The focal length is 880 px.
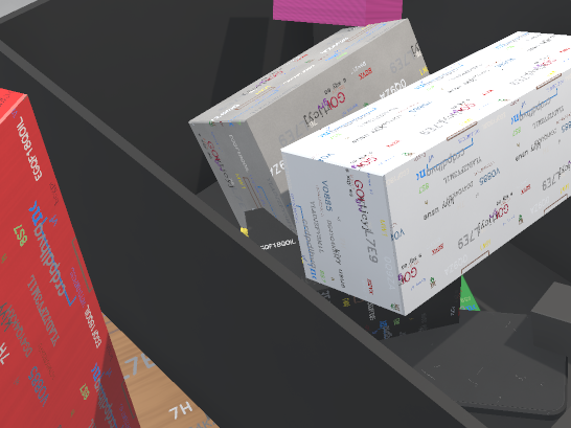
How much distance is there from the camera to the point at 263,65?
683 millimetres

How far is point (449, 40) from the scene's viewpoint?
0.59m

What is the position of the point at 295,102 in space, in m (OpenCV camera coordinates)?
(0.005, -0.060, 0.474)

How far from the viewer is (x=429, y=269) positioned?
1.313 ft

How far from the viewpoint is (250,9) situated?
640mm

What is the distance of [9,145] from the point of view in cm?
32.8

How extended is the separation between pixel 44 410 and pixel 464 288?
296 millimetres

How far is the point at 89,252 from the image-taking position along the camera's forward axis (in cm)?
57.6

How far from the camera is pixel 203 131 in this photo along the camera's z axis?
19.75 inches

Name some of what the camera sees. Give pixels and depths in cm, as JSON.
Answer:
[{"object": "box", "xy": [454, 165], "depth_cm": 39.6}]

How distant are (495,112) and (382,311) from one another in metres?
0.14

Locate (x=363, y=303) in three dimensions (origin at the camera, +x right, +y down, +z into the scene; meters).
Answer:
(0.043, 0.050, 0.483)

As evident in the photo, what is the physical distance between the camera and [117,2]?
1.818ft

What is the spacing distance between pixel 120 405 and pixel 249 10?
0.30m
